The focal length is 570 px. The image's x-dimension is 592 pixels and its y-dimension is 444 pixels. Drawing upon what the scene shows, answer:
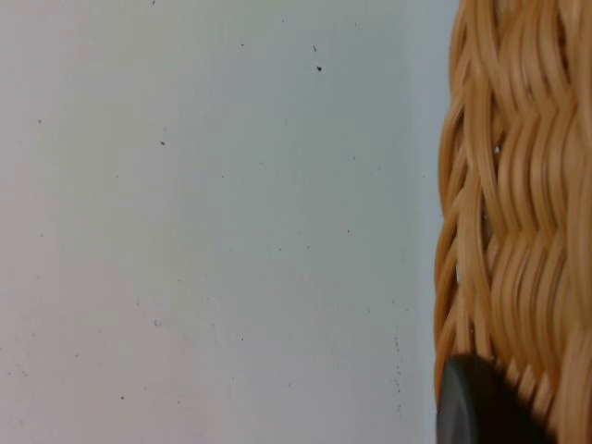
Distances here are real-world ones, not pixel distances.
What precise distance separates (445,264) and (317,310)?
0.181 m

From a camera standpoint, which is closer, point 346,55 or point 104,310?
point 104,310

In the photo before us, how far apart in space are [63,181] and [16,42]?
6.2 cm

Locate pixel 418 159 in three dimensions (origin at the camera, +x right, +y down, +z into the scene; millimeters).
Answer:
(69, -42, 332)

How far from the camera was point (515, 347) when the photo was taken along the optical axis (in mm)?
97

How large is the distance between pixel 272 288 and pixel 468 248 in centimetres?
18.5

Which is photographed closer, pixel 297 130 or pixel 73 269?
pixel 73 269

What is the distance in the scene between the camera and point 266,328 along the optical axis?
28.3 centimetres

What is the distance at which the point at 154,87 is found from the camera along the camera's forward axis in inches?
10.47

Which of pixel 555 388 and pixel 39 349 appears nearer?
pixel 555 388

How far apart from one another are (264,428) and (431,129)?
0.193 meters

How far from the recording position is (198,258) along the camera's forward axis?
26.9 centimetres

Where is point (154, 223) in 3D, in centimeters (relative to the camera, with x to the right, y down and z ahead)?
(-6.7, -0.4, 26.2)

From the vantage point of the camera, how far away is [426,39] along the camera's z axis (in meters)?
0.341

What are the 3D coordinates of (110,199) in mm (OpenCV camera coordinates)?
(-84, -15, 254)

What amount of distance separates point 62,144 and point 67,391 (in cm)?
10.5

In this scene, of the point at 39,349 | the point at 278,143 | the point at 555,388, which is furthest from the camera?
the point at 278,143

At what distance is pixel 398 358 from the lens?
0.317 m

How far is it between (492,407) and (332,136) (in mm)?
232

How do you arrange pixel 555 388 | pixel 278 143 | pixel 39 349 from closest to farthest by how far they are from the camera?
pixel 555 388
pixel 39 349
pixel 278 143

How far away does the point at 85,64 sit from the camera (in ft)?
0.831

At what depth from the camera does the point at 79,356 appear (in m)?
0.244

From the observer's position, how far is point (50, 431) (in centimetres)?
23.8
